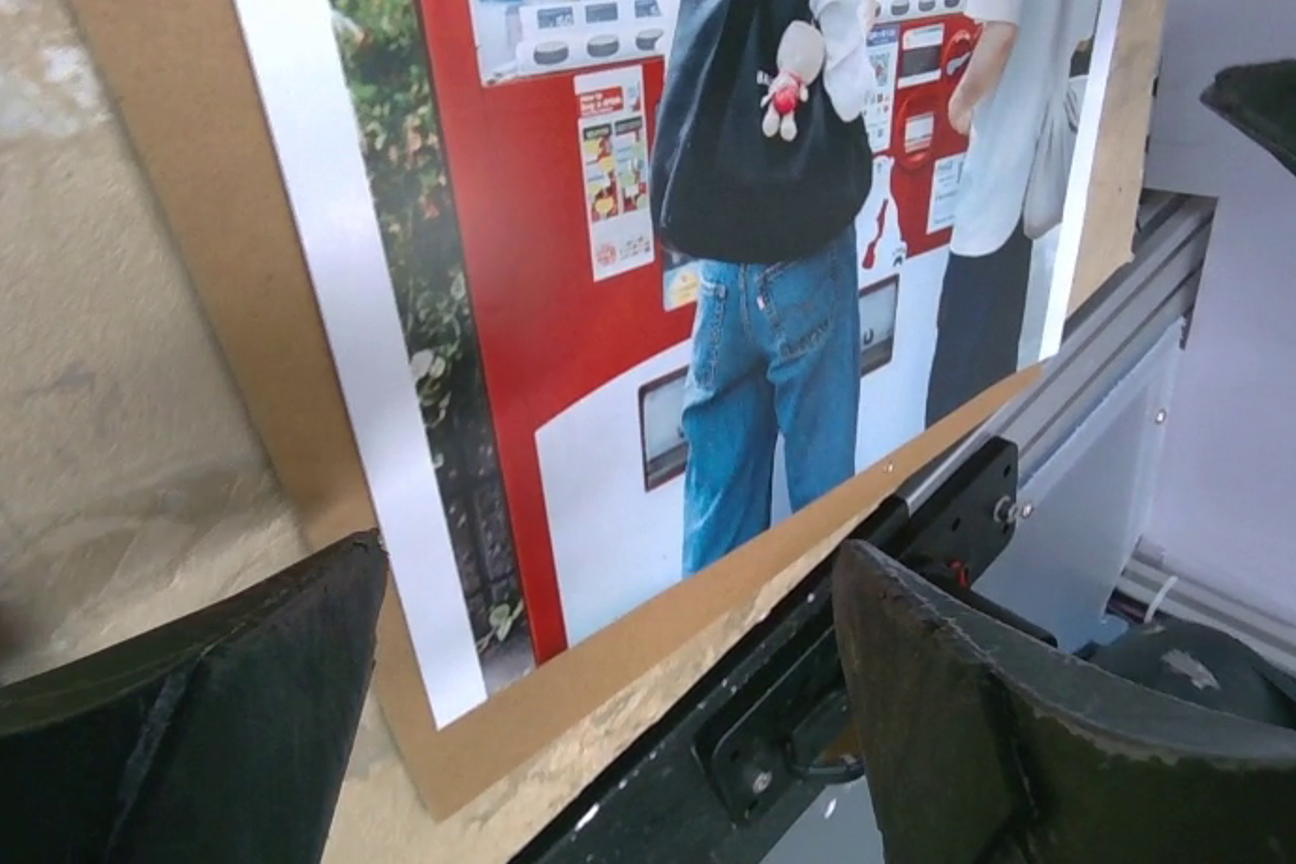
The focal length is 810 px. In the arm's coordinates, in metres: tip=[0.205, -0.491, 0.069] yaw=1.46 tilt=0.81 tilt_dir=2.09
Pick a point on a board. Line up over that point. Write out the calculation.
Board: pixel (220, 301)
Where the gripper would land: (481, 465)
Error right in the picture ≈ -0.046 m
Error up in the picture ≈ 0.045 m
Picture right, in the arm's axes = (cos(yaw), sin(yaw)) = (cos(1.46), sin(1.46)) = (0.111, 0.994)
Picture up, in the arm's axes = (-sin(yaw), cos(yaw)) = (-0.994, 0.111)
Move = error right * picture right + error up * picture up = -0.046 * (0.111, 0.994) + 0.045 * (-0.994, 0.111) = (-0.050, -0.041) m
New position = tip + move = (0.205, -0.491) + (-0.050, -0.041) = (0.155, -0.532) m
Distance to move = sqrt((-0.050)^2 + (-0.041)^2) = 0.065 m
Already lined up (within 0.02 m)? 0.065 >= 0.02, so no
